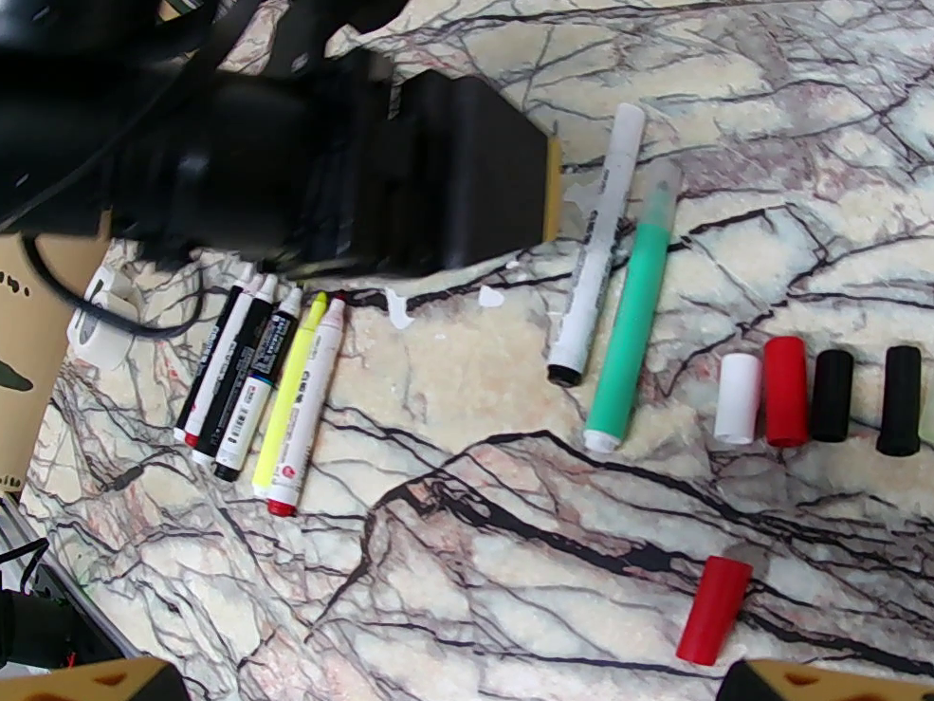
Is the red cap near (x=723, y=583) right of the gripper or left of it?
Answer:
right
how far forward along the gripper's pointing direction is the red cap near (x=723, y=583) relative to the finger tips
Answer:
7.4 centimeters
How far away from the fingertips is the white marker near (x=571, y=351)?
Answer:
18.0 centimeters
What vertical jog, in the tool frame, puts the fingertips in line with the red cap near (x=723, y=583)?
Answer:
down: 7.3 centimeters
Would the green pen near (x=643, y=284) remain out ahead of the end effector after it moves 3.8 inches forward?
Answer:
yes
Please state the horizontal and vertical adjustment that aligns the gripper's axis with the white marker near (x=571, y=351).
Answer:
right: 4.3 centimeters, down: 3.6 centimeters
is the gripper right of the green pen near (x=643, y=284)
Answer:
no
